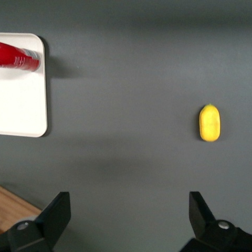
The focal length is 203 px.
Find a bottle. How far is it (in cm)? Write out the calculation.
Pixel: (7, 54)
Edges: (1, 67), (7, 44)
Apparent size = √((7 − 1)² + (67 − 44)²) = 24 px
Physical size ≈ 4.9 cm
Distance = focal length × physical size ÷ apparent size = 203 × 4.9 ÷ 24 = 41.4 cm
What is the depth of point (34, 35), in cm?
50.1
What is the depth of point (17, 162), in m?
0.584
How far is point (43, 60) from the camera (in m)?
0.513
